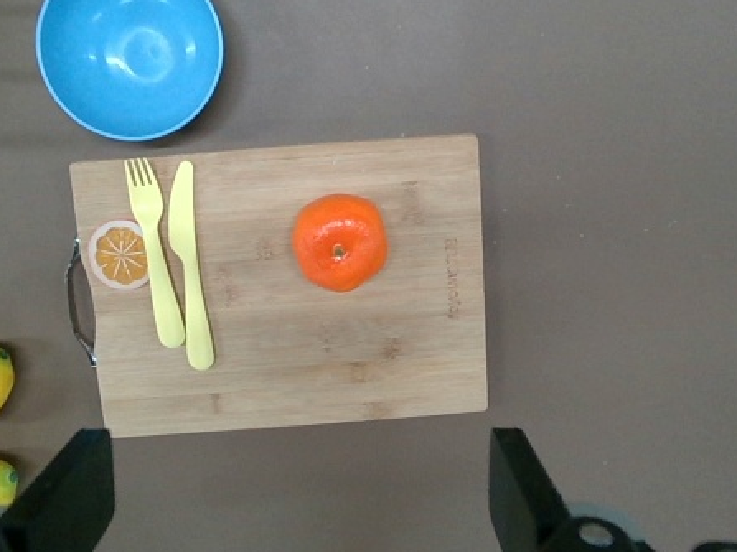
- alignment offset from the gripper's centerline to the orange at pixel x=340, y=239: Right by 8 mm, up by 8 mm.
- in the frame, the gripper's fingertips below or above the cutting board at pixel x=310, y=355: Below.
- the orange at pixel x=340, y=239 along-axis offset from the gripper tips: 305 mm.
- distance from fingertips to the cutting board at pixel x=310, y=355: 381 mm.
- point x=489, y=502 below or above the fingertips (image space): Below.
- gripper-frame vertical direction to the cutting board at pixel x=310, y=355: Down.
